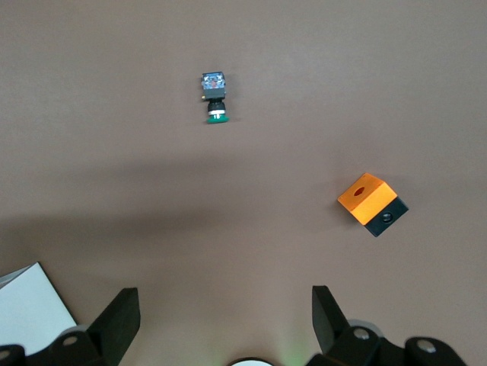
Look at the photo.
Q: Determine whether the green-capped button located at 214,96 is positioned to the right of the gripper in the frame.
A: no
Q: The orange block located at 370,202 - right of the hand or not?
A: yes
Q: How far past the fingertips, in the pointing direction, is the green-capped button located at 214,96? Reply in plain English.
A: Something like 33.3 cm.
Q: Does the TCP fall short of the orange block located at 370,202 after 73 cm along its heading?
A: no
Q: Relative to the claw's center line in the wrist camera, how far up or down is the green-capped button located at 214,96? Reply in plain English.
A: Estimate: 16.4 cm up.
